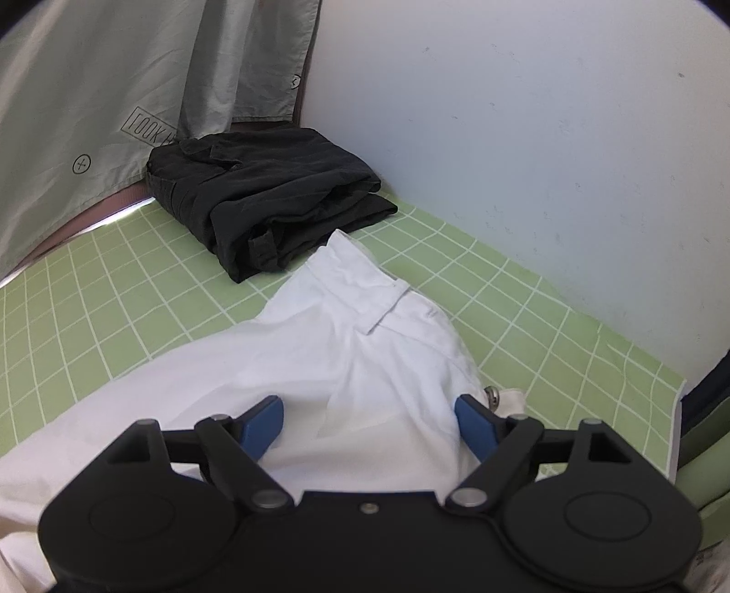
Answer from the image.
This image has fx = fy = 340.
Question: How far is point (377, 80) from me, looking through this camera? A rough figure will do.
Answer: 37 cm

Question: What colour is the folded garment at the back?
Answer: Black

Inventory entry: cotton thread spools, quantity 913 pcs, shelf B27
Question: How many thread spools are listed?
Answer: 913 pcs

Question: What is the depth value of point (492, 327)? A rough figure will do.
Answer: 30 cm

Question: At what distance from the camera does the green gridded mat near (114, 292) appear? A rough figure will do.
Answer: 26 cm

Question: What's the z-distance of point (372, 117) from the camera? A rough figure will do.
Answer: 41 cm

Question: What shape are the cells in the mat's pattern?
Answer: Four-sided, like squares

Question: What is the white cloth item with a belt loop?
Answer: A garment, likely trousers

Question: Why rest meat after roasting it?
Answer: Resting helps the meat keep its juices when it is cut.

